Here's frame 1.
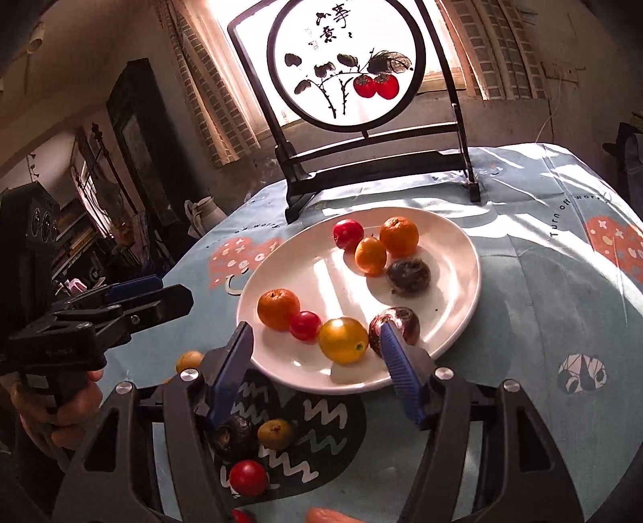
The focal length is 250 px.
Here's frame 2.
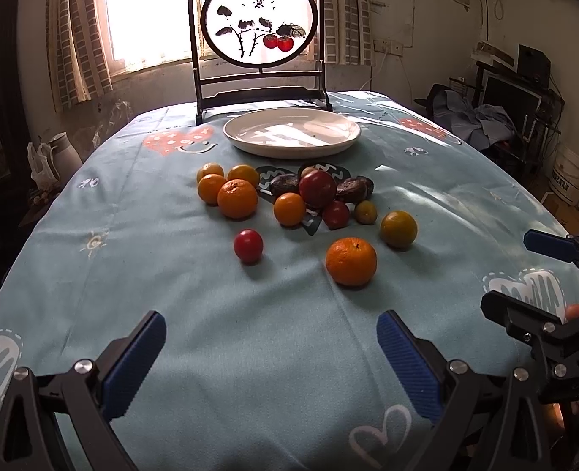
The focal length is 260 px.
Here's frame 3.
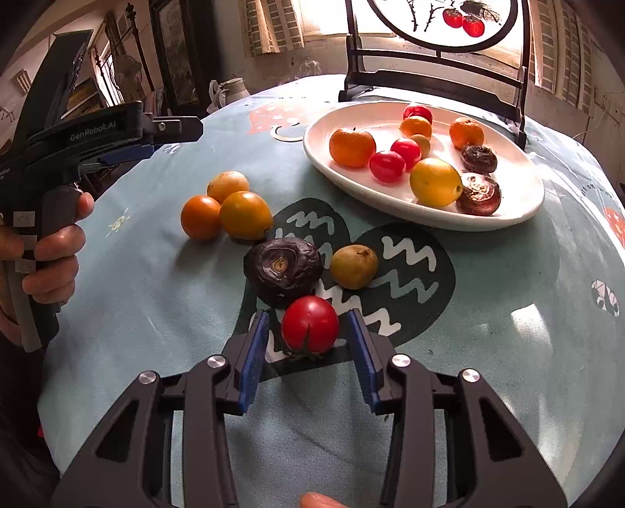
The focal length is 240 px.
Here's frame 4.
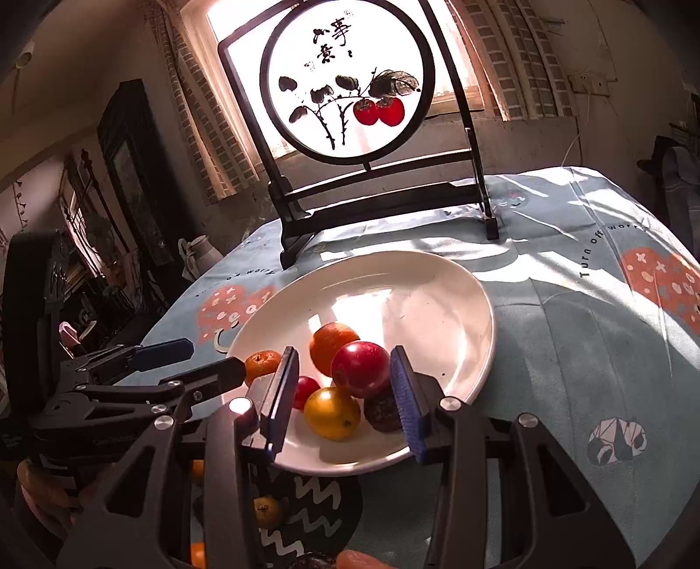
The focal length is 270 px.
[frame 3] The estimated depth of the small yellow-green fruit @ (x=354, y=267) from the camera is 13 cm.
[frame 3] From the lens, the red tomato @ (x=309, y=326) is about 11 cm away.
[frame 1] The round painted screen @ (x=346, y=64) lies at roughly 31 cm from the camera.
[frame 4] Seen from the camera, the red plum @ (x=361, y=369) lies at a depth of 16 cm.
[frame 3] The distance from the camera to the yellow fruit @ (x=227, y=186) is 19 cm.
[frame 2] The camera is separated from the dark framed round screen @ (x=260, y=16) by 49 cm.
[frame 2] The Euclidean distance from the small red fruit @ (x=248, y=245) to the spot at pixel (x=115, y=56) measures 142 cm.
